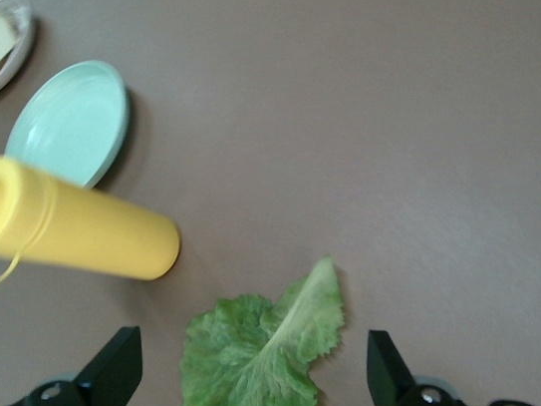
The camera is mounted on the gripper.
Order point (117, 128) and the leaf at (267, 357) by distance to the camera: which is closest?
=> leaf at (267, 357)
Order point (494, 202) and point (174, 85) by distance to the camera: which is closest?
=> point (494, 202)
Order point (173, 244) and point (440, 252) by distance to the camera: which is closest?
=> point (440, 252)
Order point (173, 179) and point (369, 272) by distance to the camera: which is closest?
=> point (369, 272)
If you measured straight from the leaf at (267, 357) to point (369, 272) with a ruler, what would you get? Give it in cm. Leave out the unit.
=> 9.9
